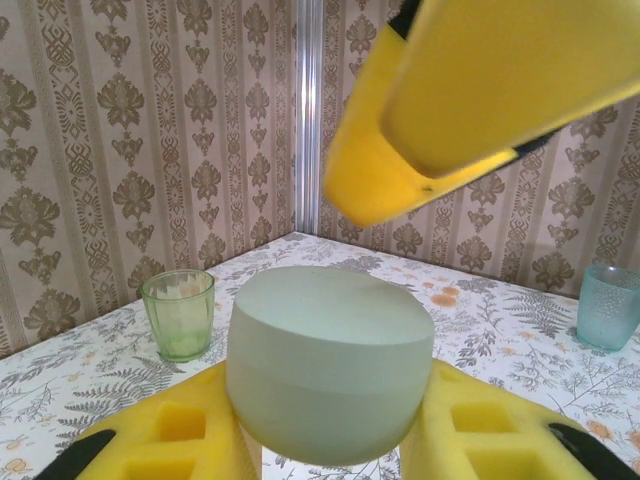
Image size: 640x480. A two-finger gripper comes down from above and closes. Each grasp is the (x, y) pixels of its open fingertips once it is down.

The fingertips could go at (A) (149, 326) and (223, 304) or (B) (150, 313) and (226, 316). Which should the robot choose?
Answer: A

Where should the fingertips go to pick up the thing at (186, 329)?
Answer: [[145, 323], [222, 304]]

